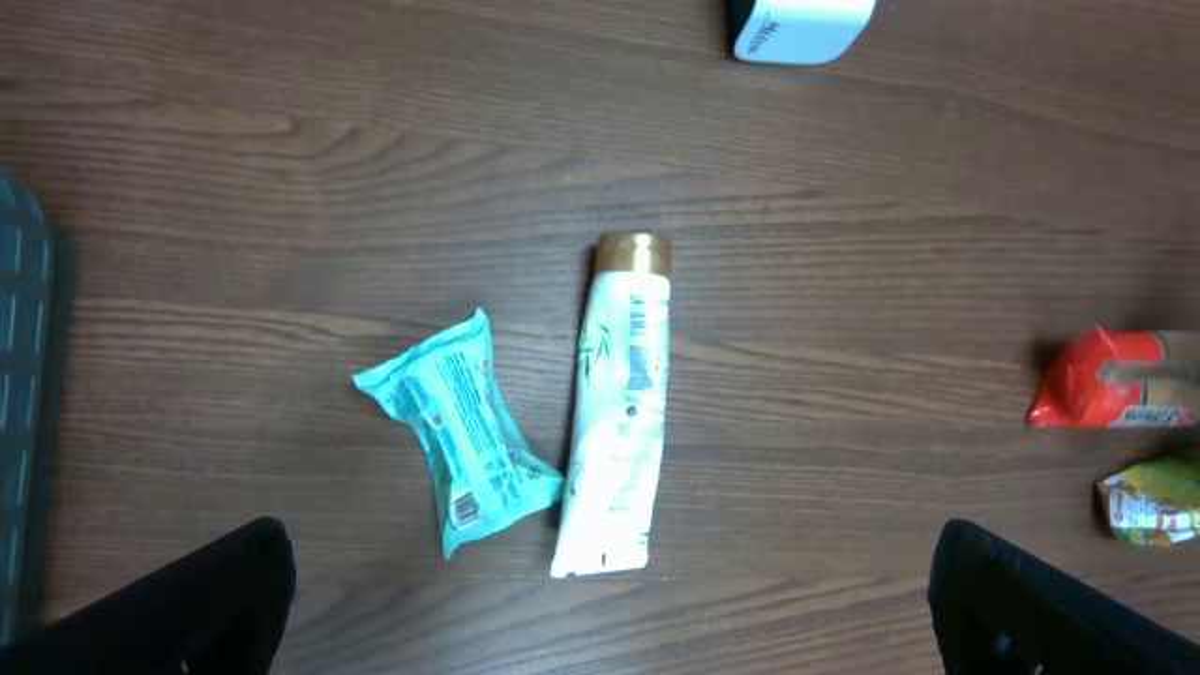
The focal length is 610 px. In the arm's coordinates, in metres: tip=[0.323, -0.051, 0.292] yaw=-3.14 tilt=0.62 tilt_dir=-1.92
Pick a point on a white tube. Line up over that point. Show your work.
White tube: at (610, 490)
Spot straight below the gripper: (489, 449)
Gap right in the image ≈ 0.072 m
Gap up in the image ≈ -0.024 m
Image right, in the arm's axes = (cos(yaw), sin(yaw)) = (cos(-3.14), sin(-3.14)) = (-1.000, -0.002)
Image up, in the arm's axes = (-sin(yaw), cos(yaw)) = (0.002, -1.000)
Move = gap right × image right + gap up × image up = 0.072 × (-1.000, -0.002) + (-0.024) × (0.002, -1.000) = (-0.072, 0.024) m
Target = tip + move = (0.323, -0.051) + (-0.072, 0.024) = (0.251, -0.027) m
Distance to move = √((-0.072)² + 0.024²) = 0.076 m
Already lined up (within 0.02 m)? 0.076 ≥ 0.02, so no
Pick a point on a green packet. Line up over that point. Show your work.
Green packet: at (435, 387)
Spot straight below the gripper: (489, 449)
Gap right in the image ≈ -0.031 m
Gap up in the image ≈ 0.036 m
Image right, in the arm's axes = (cos(yaw), sin(yaw)) = (cos(-3.14), sin(-3.14)) = (-1.000, -0.002)
Image up, in the arm's axes = (-sin(yaw), cos(yaw)) = (0.002, -1.000)
Move = gap right × image right + gap up × image up = -0.031 × (-1.000, -0.002) + 0.036 × (0.002, -1.000) = (0.031, -0.036) m
Target = tip + move = (0.323, -0.051) + (0.031, -0.036) = (0.354, -0.087) m
Distance to move = √(0.031² + (-0.036)²) = 0.048 m
Already lined up (within 0.02 m)? 0.048 ≥ 0.02, so no
